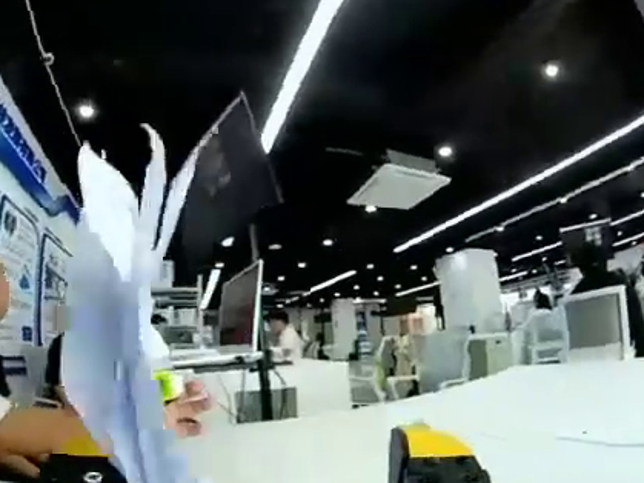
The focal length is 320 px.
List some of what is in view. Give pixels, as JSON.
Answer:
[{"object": "papers", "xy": [120, 359]}, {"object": "white table", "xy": [569, 420]}]

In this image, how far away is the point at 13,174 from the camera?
57.26 inches

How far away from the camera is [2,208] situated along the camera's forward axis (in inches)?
51.43

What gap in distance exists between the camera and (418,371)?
2387 millimetres

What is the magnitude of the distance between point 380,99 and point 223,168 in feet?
7.396

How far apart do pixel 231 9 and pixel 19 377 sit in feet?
9.438

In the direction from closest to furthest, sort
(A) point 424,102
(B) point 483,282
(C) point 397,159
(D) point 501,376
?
(D) point 501,376
(A) point 424,102
(C) point 397,159
(B) point 483,282

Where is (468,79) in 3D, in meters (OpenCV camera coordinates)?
(1.346, -1.458, 2.420)

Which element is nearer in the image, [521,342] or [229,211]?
[229,211]

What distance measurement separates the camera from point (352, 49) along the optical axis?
217.3cm

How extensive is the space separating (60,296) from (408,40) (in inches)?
145.95

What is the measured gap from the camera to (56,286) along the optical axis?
86.01 inches

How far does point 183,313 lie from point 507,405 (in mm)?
4857

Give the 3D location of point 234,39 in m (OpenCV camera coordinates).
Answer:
(-0.549, -1.504, 1.976)

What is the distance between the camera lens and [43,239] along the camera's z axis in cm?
199.3

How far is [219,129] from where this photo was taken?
927 mm

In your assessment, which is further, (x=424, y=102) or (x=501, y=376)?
(x=424, y=102)

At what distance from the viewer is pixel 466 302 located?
6.344m
